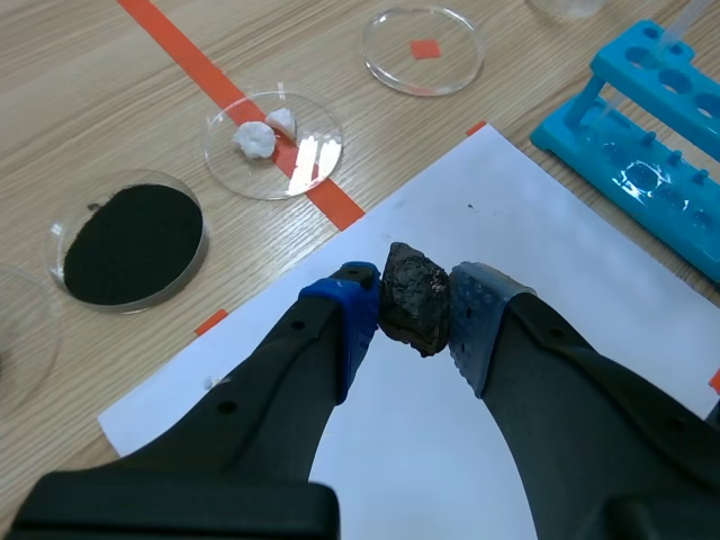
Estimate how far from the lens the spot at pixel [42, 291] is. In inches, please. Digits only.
9.6
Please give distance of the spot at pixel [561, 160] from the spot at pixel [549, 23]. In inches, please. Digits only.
5.6
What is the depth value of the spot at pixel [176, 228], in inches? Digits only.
10.2
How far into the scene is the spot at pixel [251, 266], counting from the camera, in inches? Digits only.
10.1
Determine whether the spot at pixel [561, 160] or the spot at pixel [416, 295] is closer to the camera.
spot at pixel [416, 295]
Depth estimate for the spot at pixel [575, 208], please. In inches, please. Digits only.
11.2
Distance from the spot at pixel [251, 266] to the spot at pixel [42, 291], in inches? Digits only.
4.6
